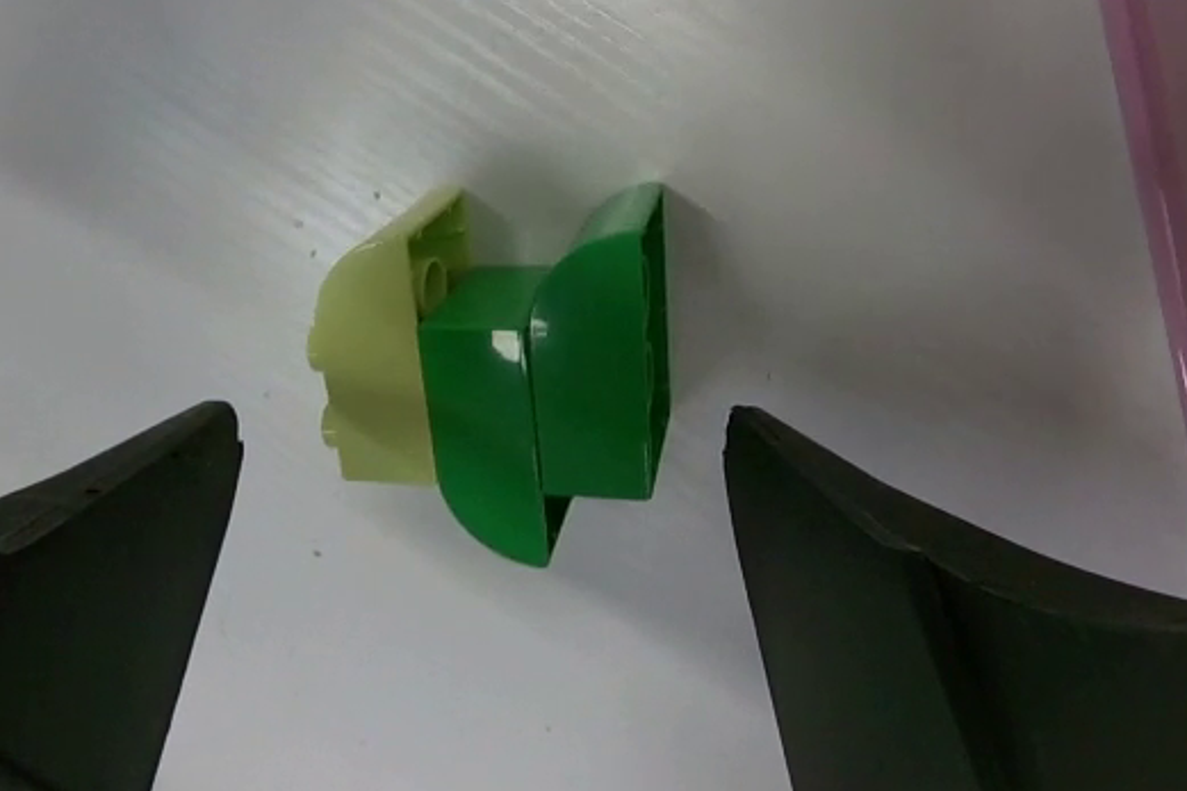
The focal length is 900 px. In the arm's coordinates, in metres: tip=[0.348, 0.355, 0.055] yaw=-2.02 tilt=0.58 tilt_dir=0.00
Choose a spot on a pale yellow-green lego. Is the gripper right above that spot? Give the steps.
Pale yellow-green lego: pixel (404, 270)
Spot straight below the gripper: (485, 413)
Gap right in the image ≈ -0.014 m
Gap up in the image ≈ 0.024 m
Image right, in the arm's axes = (cos(yaw), sin(yaw)) = (cos(-2.02), sin(-2.02)) = (-0.434, -0.901)
Image up, in the arm's axes = (-sin(yaw), cos(yaw)) = (0.901, -0.434)
Move = gap right × image right + gap up × image up = -0.014 × (-0.434, -0.901) + 0.024 × (0.901, -0.434) = (0.028, 0.002) m
Target = tip + move = (0.348, 0.355) + (0.028, 0.002) = (0.376, 0.357) m
Distance to move = √(0.028² + 0.002²) = 0.028 m
Lined up (within 0.02 m)? 0.028 ≥ 0.02, so no
